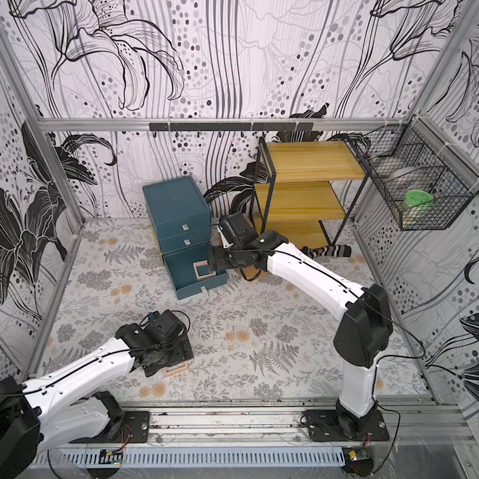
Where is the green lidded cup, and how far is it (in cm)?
(412, 198), 80.6 cm
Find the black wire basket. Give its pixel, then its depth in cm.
(422, 178), 80.4 cm
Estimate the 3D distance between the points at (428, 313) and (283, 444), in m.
0.585
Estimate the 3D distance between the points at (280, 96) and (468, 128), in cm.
49.4
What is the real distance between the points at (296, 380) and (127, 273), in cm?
65.7
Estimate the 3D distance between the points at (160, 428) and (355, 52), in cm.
114.2
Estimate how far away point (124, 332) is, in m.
0.585
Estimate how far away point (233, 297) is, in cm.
100.6
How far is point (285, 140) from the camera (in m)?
1.010
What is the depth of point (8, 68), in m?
0.789
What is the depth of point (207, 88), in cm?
87.3
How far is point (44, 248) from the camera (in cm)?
102.7
